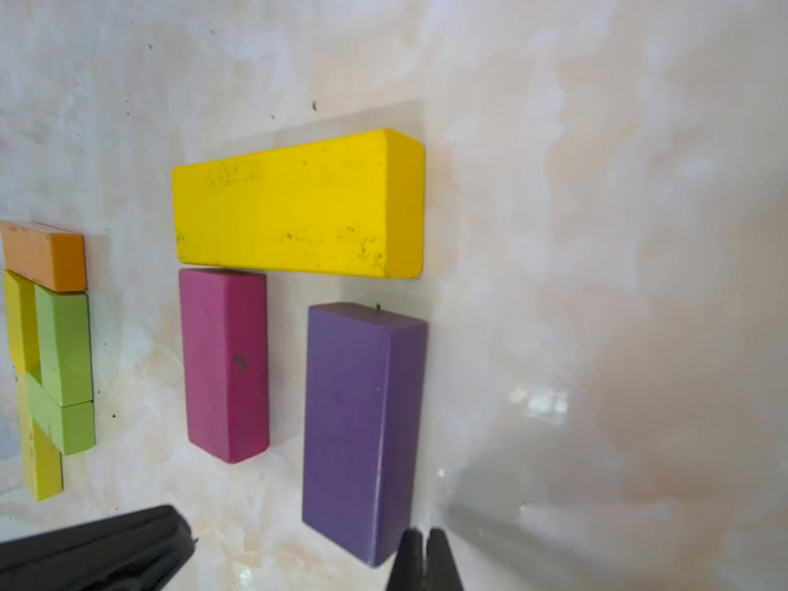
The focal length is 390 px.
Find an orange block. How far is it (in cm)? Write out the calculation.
Location: (45, 255)
Opposite edges: (41, 284), (45, 225)
Size in the image = √((45 − 41)² + (284 − 225)²) = 59 px
True size ≈ 3.2 cm
Depth = focal length × true size / size in the image = 390 × 3.2 / 59 = 21.2 cm
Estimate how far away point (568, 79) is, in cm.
7.8
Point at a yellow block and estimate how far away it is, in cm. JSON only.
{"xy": [317, 207], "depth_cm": 9.6}
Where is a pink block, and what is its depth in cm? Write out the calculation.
Location: (220, 294)
Opposite edges: (222, 269), (226, 461)
Size in the image = √((226 − 222)² + (461 − 269)²) = 192 px
True size ≈ 6.0 cm
Depth = focal length × true size / size in the image = 390 × 6.0 / 192 = 12.2 cm
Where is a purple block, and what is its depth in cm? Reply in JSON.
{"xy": [368, 345], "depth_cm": 9.4}
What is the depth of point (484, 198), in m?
0.090
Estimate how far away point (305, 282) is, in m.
0.126
